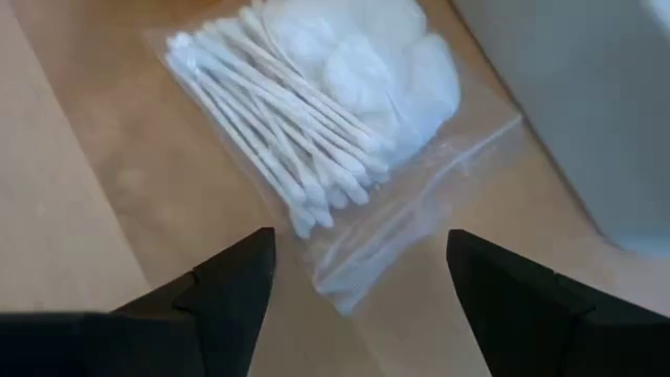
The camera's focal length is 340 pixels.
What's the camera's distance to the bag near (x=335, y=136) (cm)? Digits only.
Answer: 11.3
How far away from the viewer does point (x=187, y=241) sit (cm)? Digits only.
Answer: 10.5
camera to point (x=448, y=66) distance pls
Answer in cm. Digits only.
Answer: 12.5
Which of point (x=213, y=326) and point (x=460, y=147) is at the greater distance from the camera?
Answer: point (x=460, y=147)
